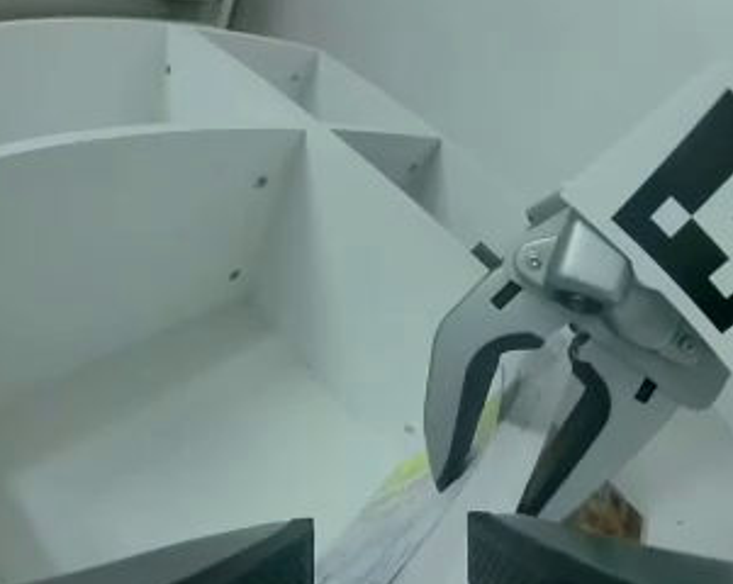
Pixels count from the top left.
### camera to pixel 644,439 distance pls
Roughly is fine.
12 cm

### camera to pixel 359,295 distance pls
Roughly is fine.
37 cm

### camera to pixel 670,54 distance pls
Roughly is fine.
54 cm

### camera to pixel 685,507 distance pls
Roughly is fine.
45 cm

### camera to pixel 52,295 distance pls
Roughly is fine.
24 cm

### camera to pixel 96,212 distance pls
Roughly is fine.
23 cm

